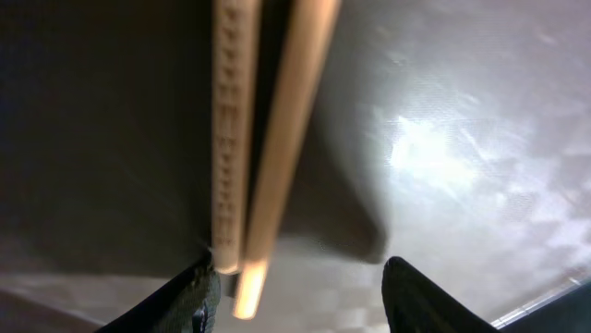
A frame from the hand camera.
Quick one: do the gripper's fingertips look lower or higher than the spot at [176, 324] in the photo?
higher

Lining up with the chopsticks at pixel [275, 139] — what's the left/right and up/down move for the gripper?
0.5cm to the left, 4.7cm up

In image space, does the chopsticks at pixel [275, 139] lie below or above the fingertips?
above

